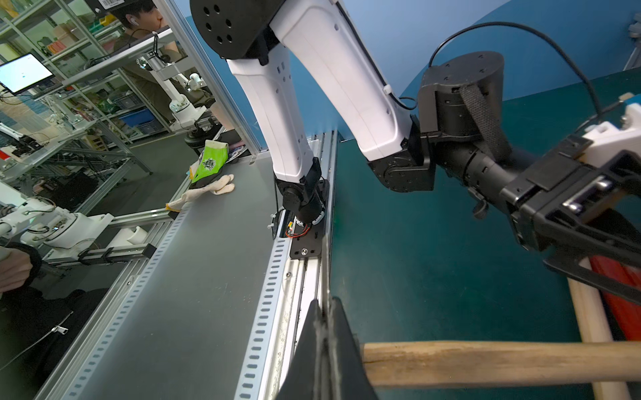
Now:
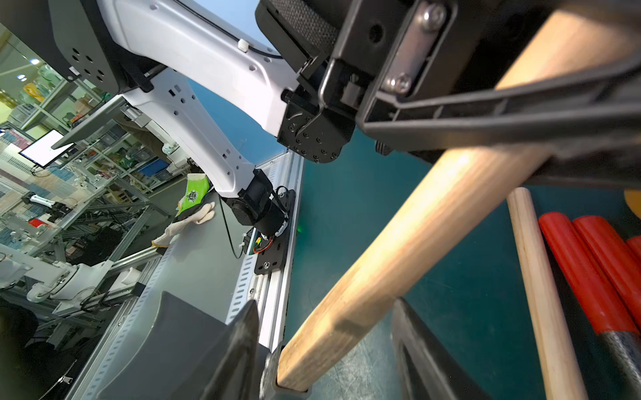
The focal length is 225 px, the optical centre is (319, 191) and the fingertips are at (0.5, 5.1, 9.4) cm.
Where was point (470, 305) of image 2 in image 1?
[521, 325]
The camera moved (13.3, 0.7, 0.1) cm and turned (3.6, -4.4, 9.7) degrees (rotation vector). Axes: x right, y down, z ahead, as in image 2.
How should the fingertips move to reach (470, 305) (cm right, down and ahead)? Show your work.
Same point in image 1: (521, 325)
Lens distortion: small
Corrected for the turn = (521, 325) rotated by (-3.6, 4.4, -9.7) degrees = (588, 314)
Shift in x = 588 − 470 = 118 px
Pixels from centre = 588 − 319 = 269 px
Depth = (focal length × move right − pixels from centre × move ahead) ÷ shift = (225 × 13.3 − 269 × 0.1) ÷ 118 = (2992.5 − 26.9) ÷ 118 = 2965.6 ÷ 118 = 25.1 cm
Right of the camera ≈ 16.8 cm
Down from the camera ≈ 12.0 cm
Offset = (right, down, depth) − fingertips = (16.8, 12.0, 25.1) − (0.5, 5.1, 9.4) = (16.3, 6.9, 15.7) cm
Between the fingers? no
